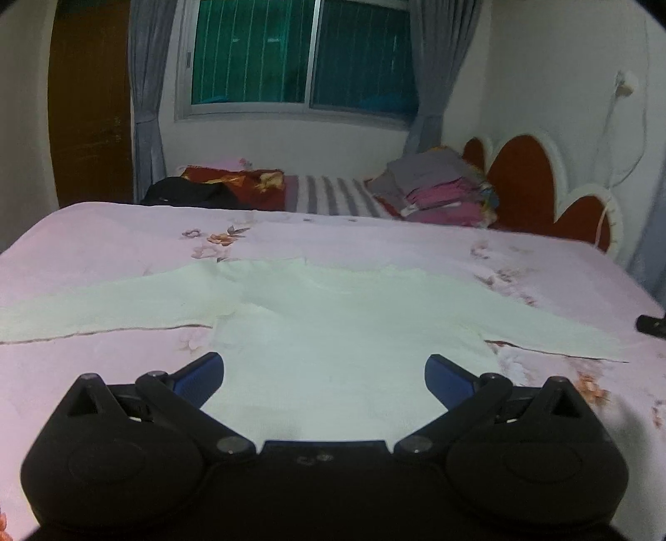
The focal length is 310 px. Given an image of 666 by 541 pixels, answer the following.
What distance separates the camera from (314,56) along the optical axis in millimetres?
1566

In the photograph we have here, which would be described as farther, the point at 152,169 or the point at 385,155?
the point at 385,155

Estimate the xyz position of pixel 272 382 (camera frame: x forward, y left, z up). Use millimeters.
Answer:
(308, 57, -102)

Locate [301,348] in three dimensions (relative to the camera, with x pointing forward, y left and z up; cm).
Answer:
(35.4, 2.9, -7.5)

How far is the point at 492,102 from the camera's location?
1.57 meters

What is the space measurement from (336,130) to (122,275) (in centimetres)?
173.9

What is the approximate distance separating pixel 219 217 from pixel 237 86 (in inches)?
60.85

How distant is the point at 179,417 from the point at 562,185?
1.54 metres

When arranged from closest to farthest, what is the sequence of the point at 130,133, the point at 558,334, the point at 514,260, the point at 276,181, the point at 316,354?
the point at 316,354 < the point at 558,334 < the point at 514,260 < the point at 276,181 < the point at 130,133

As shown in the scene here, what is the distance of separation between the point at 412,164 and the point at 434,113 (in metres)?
0.47

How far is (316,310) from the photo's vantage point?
0.42 metres

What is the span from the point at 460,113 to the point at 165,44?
6.533ft

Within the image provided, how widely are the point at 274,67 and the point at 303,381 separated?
6.433ft

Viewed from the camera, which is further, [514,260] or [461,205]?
[461,205]

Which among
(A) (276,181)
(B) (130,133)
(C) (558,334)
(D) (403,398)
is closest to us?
(D) (403,398)

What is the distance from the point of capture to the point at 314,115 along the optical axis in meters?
1.77

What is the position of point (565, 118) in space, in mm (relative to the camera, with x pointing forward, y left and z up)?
(990, -1144, 792)

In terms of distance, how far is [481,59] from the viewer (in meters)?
1.52

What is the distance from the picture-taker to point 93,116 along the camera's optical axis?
145.0cm

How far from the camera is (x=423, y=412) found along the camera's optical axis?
0.29 meters

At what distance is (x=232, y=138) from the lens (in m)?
1.76

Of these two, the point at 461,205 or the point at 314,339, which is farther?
the point at 461,205

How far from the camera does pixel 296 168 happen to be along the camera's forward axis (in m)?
1.92
